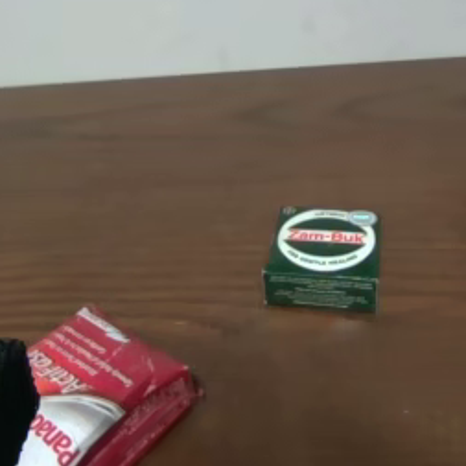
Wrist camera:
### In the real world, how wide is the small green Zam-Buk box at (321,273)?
~5.9cm

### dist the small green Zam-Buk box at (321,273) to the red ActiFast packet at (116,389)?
~11.8cm

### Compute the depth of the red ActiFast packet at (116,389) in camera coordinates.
~24.9cm

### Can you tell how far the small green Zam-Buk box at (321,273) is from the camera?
~32.0cm

